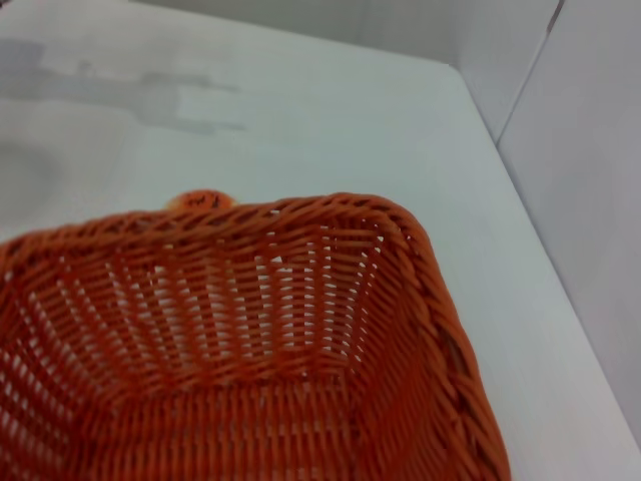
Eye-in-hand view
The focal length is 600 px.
Out of the spot at (567,450) and the spot at (477,310), the one further from the camera is the spot at (477,310).
Of the pair the spot at (193,144) and the spot at (254,345), the one farther out is the spot at (193,144).
Of the spot at (164,260) and the spot at (270,382), the camera is farther from the spot at (270,382).
The depth of the spot at (573,380) is 436 mm.
Measured in 3D, the distance from the spot at (573,380) to the spot at (254,345) is 231 mm.
The spot at (477,310) and the spot at (270,382) sit about 179 mm from each other.
